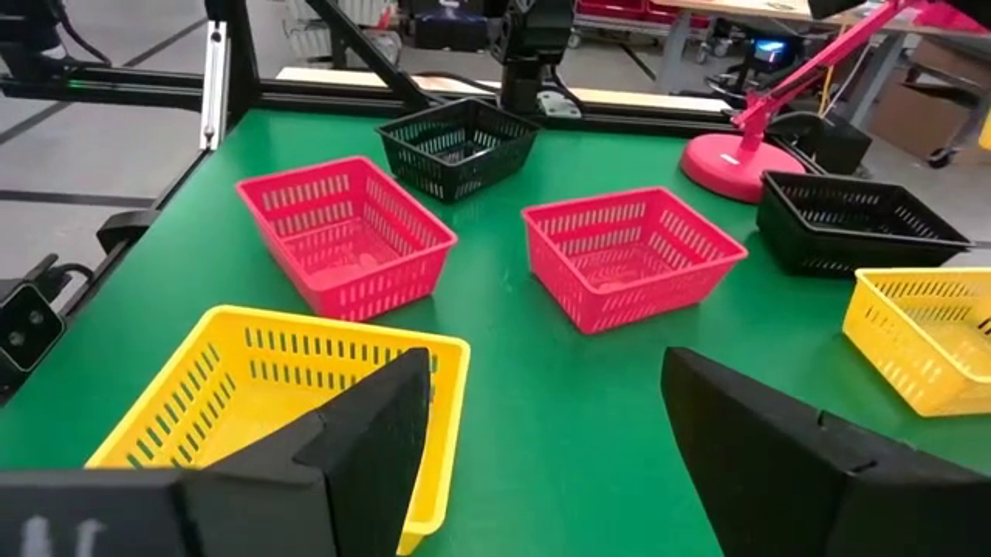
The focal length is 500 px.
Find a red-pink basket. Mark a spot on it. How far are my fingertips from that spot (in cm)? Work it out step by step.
Where the fingertips would meet: pixel (544, 366), depth ≈ 10.9 cm
Red-pink basket: pixel (630, 257), depth ≈ 46.3 cm
Ahead = object depth - fingertip depth = 46.3 - 10.9 = 35.4 cm
Right of the fingertips ≈ 11.4 cm
Down from the fingertips ≈ -4.0 cm
Distance = sqrt(ahead^2 + right^2 + down^2) = sqrt(35.4^2 + 11.4^2 + (-4.0)^2) = 37.4 cm
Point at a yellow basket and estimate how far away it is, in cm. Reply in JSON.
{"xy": [909, 322], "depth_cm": 34.1}
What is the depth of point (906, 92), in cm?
284.1
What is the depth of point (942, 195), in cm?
249.0
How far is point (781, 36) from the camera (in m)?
3.12
